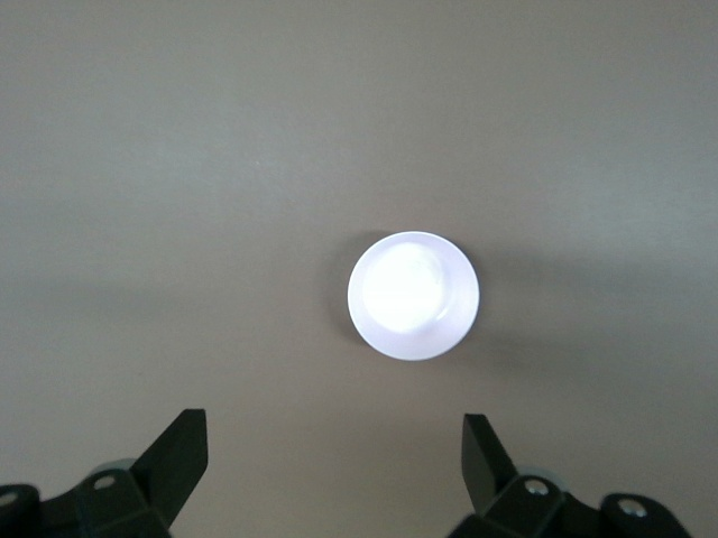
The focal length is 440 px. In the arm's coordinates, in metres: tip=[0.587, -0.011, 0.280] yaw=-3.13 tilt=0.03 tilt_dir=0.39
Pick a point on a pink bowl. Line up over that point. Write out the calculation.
Pink bowl: at (414, 294)
Where the gripper would land: (360, 309)
Gap right in the image ≈ 0.054 m
Gap up in the image ≈ 0.013 m
Image right, in the arm's axes = (cos(yaw), sin(yaw)) = (cos(-3.13), sin(-3.13)) = (-1.000, -0.012)
Image up, in the arm's axes = (-sin(yaw), cos(yaw)) = (0.012, -1.000)
Move = gap right × image right + gap up × image up = 0.054 × (-1.000, -0.012) + 0.013 × (0.012, -1.000) = (-0.054, -0.014) m
Goal = tip + move = (0.587, -0.011) + (-0.054, -0.014) = (0.533, -0.025) m
Distance to move = √((-0.054)² + (-0.014)²) = 0.056 m
Already lined up (within 0.02 m)? 0.056 ≥ 0.02, so no
